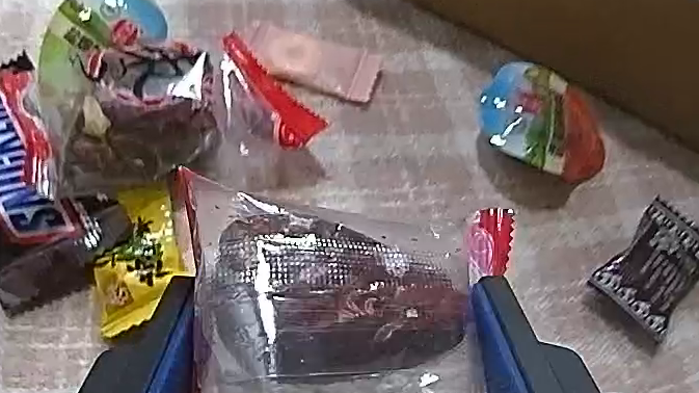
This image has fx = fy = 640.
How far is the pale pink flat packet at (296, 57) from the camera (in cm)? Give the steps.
Actual size ≈ 4.9 cm
Opposite edges: (241, 41), (377, 82)
Size in pixels = √((377 − 241)² + (82 − 41)²) = 142 px
Distance from the camera = focal length × actual size / size in pixels = 640 × 4.9 / 142 = 22.1 cm
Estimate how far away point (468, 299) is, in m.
0.11
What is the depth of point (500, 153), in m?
0.20
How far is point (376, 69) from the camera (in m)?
0.22
